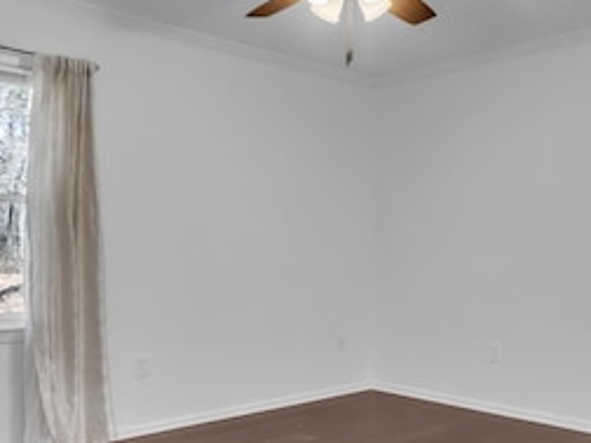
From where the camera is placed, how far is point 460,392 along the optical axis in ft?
16.5

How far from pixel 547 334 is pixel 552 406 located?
487 millimetres

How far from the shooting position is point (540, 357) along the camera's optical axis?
4545mm

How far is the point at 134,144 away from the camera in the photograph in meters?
4.42

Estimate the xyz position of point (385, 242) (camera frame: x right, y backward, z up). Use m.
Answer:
(0.77, -5.71, -0.19)

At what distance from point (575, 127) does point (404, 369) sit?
231 centimetres

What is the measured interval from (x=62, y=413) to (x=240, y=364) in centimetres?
135

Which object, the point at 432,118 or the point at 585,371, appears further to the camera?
the point at 432,118

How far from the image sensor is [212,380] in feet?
15.4

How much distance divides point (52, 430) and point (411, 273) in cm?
292

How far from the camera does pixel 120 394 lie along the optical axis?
425 centimetres

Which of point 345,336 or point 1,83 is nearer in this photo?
point 1,83

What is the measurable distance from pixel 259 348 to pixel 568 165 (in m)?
2.50

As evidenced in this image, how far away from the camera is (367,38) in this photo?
15.5 feet

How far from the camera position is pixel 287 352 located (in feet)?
16.8

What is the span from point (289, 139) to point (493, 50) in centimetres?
162

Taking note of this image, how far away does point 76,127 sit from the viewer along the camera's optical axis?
4066 millimetres

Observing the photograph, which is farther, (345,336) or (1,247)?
(345,336)

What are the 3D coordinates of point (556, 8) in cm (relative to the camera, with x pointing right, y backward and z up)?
(155, -402, 125)

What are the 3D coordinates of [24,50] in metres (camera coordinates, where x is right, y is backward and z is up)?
(-1.50, -4.00, 0.95)

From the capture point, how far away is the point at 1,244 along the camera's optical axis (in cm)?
398
